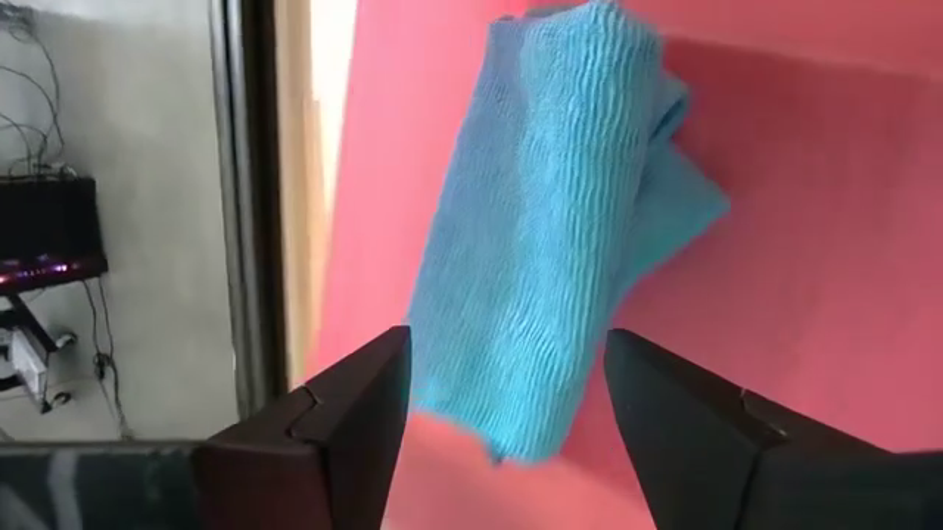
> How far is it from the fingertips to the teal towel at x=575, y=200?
44 mm
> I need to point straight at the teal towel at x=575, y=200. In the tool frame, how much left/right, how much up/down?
16 mm to the right, 30 mm up
